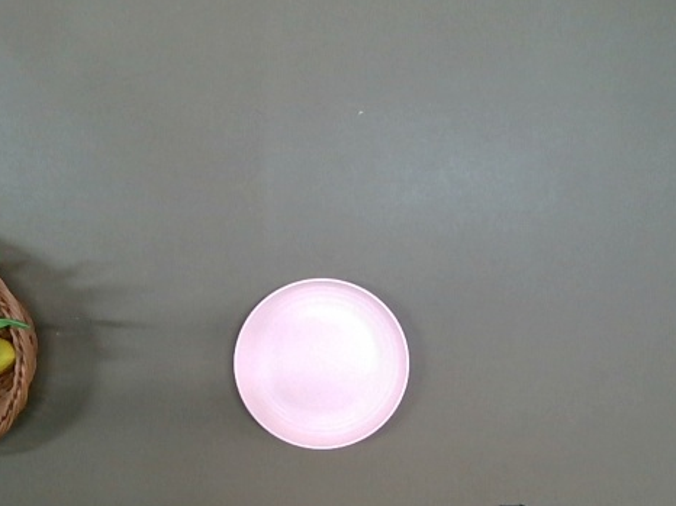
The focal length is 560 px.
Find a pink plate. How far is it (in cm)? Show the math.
Position in the image: (321, 364)
Edges: (232, 363), (409, 363)
Size in pixels = 409 - 232 = 177 px
True size ≈ 20.0 cm
Distance = focal length * true size / size in pixels = 560 * 20.0 / 177 = 63.3 cm
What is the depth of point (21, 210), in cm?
62.2
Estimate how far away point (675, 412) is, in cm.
68.6
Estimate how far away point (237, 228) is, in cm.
63.5
